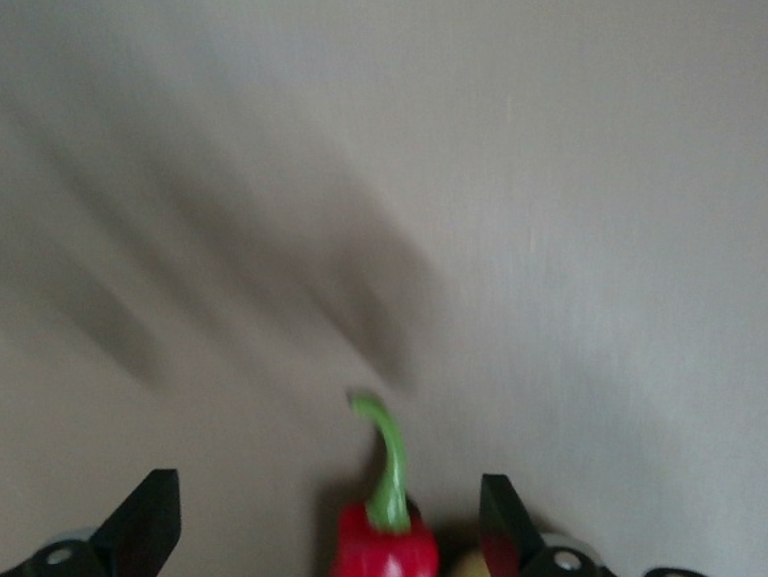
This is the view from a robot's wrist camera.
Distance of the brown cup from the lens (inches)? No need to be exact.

No brown cup in view, so I can't say.

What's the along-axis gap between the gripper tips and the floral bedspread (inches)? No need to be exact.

I'd need a view that shows the floral bedspread, and this one doesn't.

How far forward must the end effector still travel before its fingertips draw level with the chili (inches)? No need to be exact.

Roughly 1 inch.

